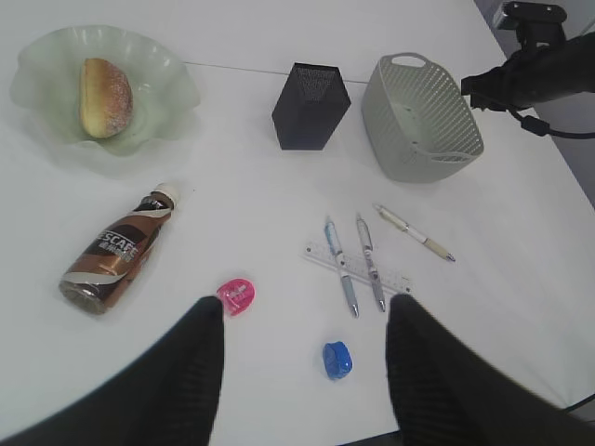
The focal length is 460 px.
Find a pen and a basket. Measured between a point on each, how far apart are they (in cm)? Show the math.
Pen: pixel (383, 211), depth ≈ 69.3 cm
Basket: pixel (422, 130), depth ≈ 83.5 cm
Offset in the image plane ≈ 17.6 cm
Depth offset = 83.5 - 69.3 = 14.2 cm
Straight-line distance = sqrt(offset in the image plane^2 + depth offset^2) = sqrt(17.6^2 + 14.2^2) = 22.6 cm
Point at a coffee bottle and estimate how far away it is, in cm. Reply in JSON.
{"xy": [96, 281], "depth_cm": 45.0}
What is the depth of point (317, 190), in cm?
67.8
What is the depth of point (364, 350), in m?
0.571
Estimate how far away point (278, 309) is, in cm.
55.9
